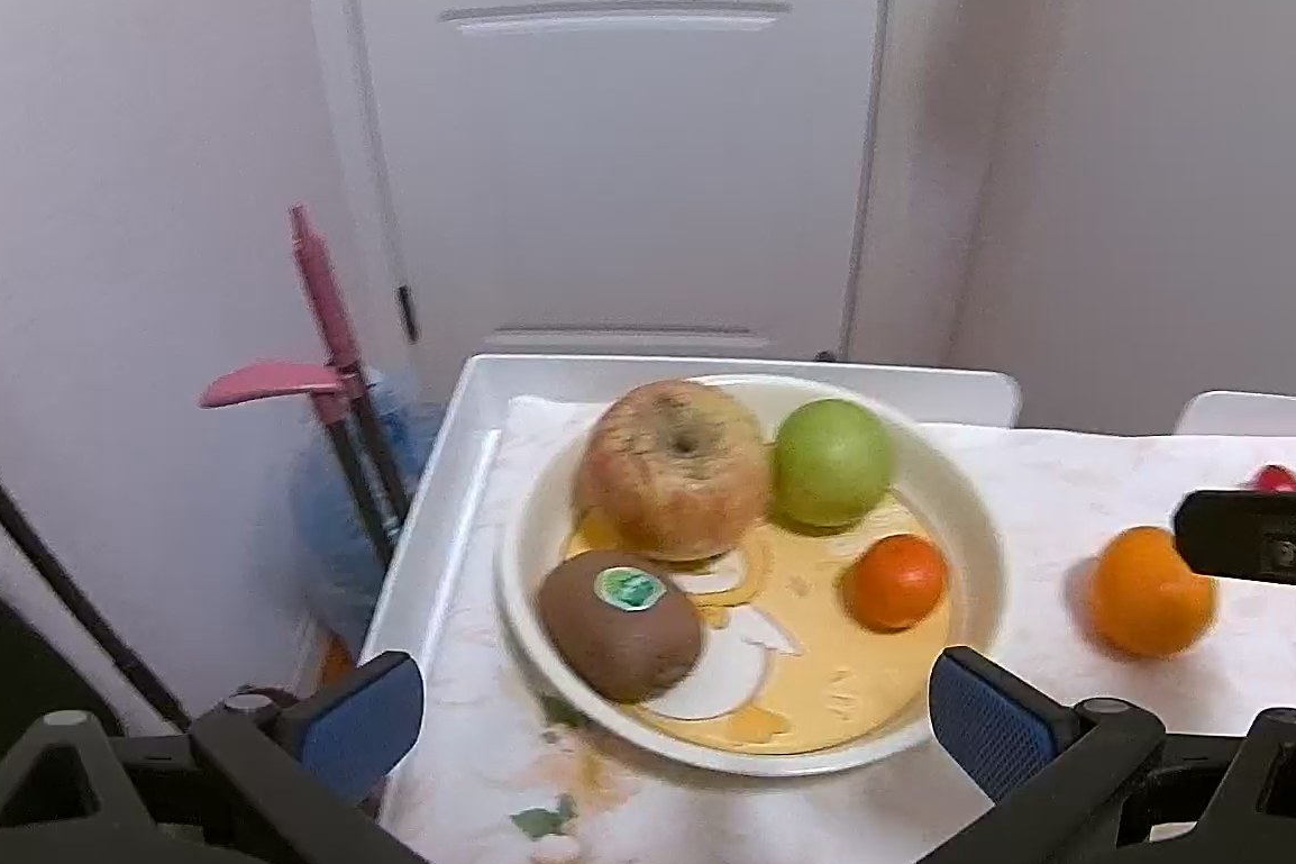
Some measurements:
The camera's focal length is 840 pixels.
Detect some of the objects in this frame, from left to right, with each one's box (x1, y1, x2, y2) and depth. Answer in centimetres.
- blue plastic bag: [290, 372, 442, 657]; 95.7 cm
- round white plate: [496, 375, 1006, 777]; 32.5 cm
- brown kiwi fruit: [536, 551, 703, 704]; 27.3 cm
- red apple: [576, 381, 770, 562]; 30.0 cm
- green round fruit: [774, 398, 894, 528]; 32.7 cm
- orange fruit: [842, 534, 947, 631]; 29.9 cm
- orange fruit: [1088, 527, 1217, 658]; 28.8 cm

